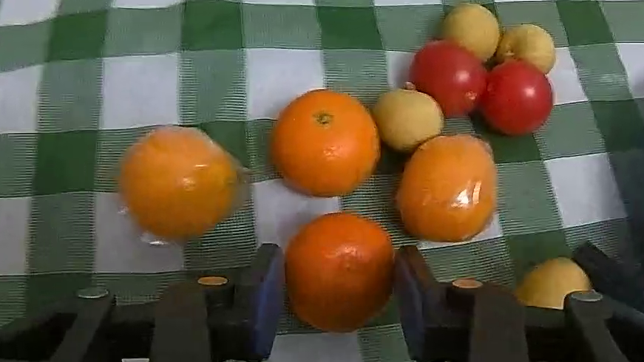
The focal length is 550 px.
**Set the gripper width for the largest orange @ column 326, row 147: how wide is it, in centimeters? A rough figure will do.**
4 cm.

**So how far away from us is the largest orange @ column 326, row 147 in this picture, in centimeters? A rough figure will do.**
19 cm.

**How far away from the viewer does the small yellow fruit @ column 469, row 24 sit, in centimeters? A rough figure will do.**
24 cm.

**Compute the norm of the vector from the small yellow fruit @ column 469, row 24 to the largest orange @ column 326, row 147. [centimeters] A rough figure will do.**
10 cm.

